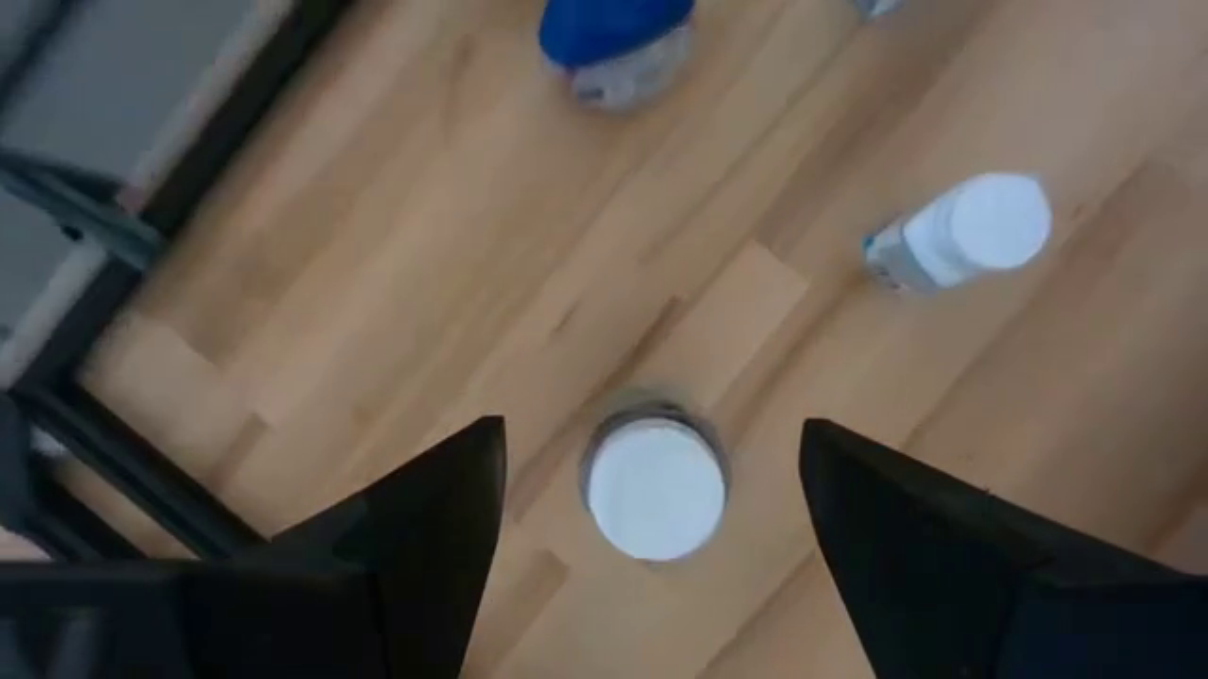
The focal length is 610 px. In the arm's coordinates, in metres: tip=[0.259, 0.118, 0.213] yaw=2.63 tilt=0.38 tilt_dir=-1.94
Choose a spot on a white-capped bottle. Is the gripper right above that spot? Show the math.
White-capped bottle: pixel (657, 485)
Where the gripper would land: (653, 392)
Gap right in the image ≈ 0.000 m
Gap up in the image ≈ -0.029 m
Image right, in the arm's axes = (cos(yaw), sin(yaw)) = (cos(2.63), sin(2.63)) = (-0.872, 0.490)
Image up, in the arm's axes = (-sin(yaw), cos(yaw)) = (-0.490, -0.872)
Move = gap right × image right + gap up × image up = 0.000 × (-0.872, 0.490) + (-0.029) × (-0.490, -0.872) = (0.014, 0.025) m
Goal = tip + move = (0.259, 0.118) + (0.014, 0.025) = (0.273, 0.143) m
Length of the move = √(0.014² + 0.025²) = 0.029 m
Lined up (within 0.02 m)? 0.029 ≥ 0.02, so no
